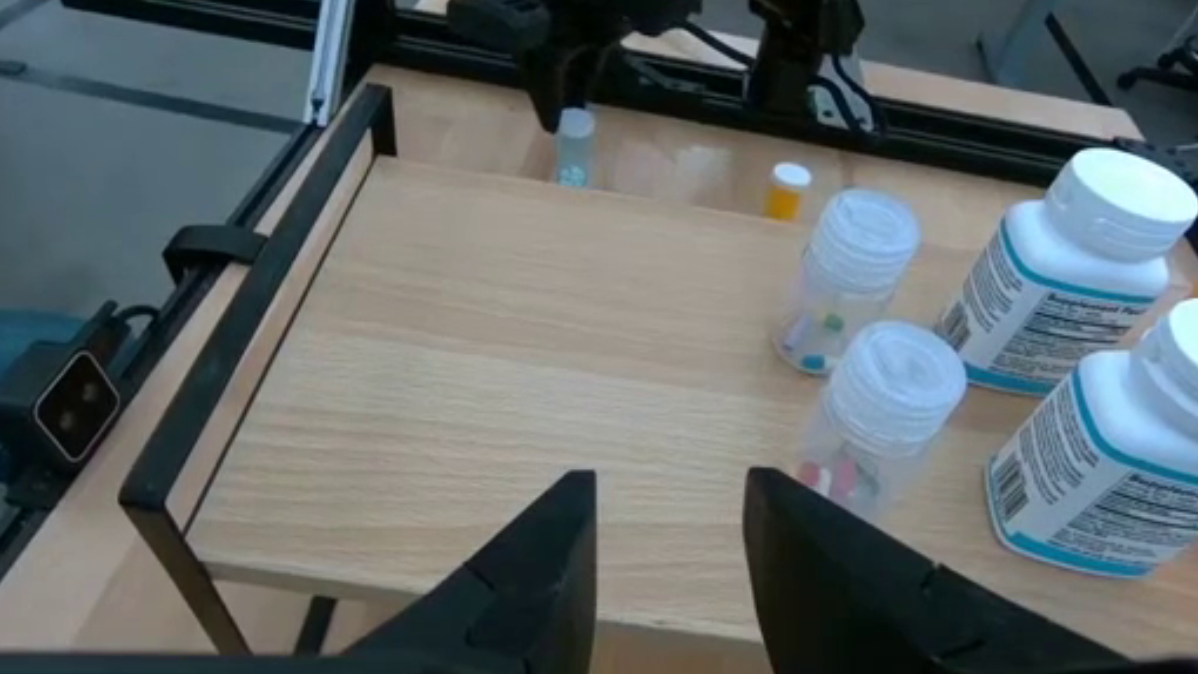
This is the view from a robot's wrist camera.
Suppose the picture is drawn on a screen starting at its bottom row. Which shows up first, the small white-capped bottle located at (865,238) or the white bottle located at (1142,454)?
the white bottle
True or false: from the camera, it is false that the small white-capped bottle located at (865,238) is left of the white bottle located at (1142,454)?
false
In a horizontally flipped copy of this photo, which side would the white bottle located at (1142,454) be on compared with the small white-capped bottle located at (865,238), right or left?
left
If objects in the photo were listed from top to bottom, which of the white bottle located at (1142,454) or the small white-capped bottle located at (865,238) would come later?
the white bottle
